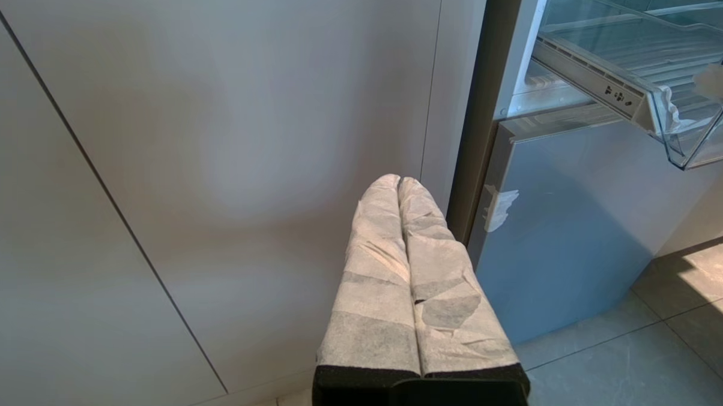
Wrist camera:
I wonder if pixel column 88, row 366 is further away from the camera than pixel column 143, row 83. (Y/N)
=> Y
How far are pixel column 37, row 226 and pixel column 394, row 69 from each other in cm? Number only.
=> 49.5
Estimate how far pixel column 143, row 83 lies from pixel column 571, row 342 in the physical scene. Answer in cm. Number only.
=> 129.3
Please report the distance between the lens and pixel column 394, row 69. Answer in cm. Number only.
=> 52.0
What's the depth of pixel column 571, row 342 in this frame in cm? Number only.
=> 119.0
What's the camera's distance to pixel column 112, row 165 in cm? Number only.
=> 47.1
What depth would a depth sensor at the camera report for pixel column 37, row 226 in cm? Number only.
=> 49.0
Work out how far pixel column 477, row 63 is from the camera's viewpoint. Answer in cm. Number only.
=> 59.8
